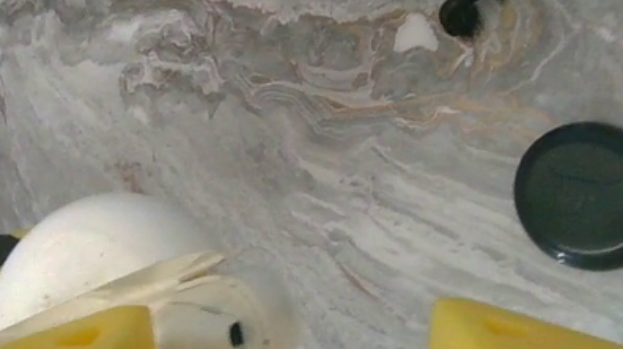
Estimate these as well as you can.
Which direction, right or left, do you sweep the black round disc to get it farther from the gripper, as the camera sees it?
Right.

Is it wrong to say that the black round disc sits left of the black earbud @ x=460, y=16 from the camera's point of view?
Yes.

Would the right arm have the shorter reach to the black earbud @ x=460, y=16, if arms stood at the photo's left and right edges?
Yes.

